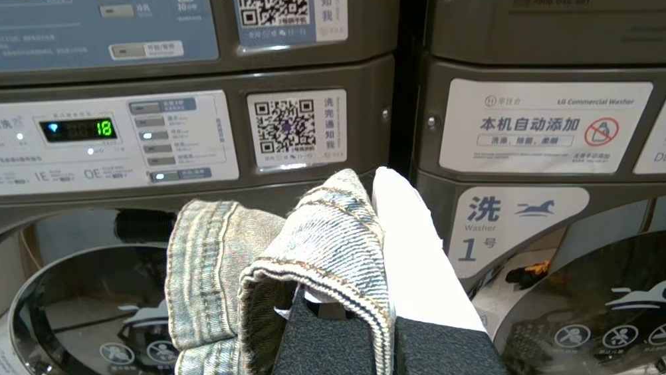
Q: What margin of depth does pixel [644, 279] have over pixel [514, 151]? Say it as you would aloud.
A: Fourteen centimetres
Q: In this image, is pixel [258, 25] over 78 centimetres away from the camera? Return a boolean.
A: False
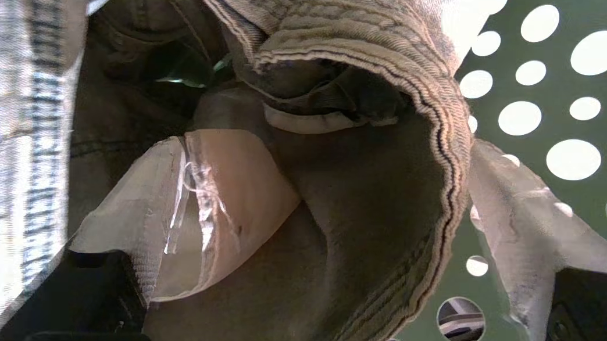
Q: In this image, is pixel [587, 60] over 40 centimetres away from the camera? Return a boolean.
A: False
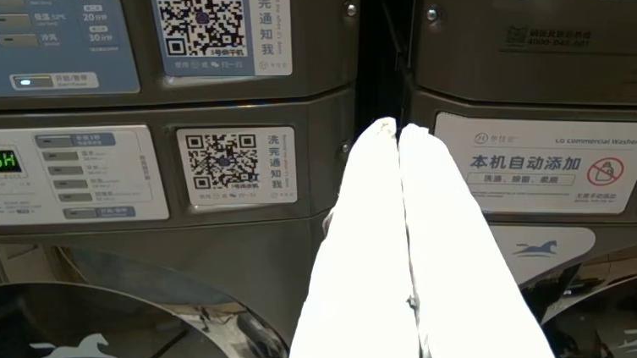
Q: In this image, is pixel [615, 53] over 20 centimetres away from the camera? Return a boolean.
A: True
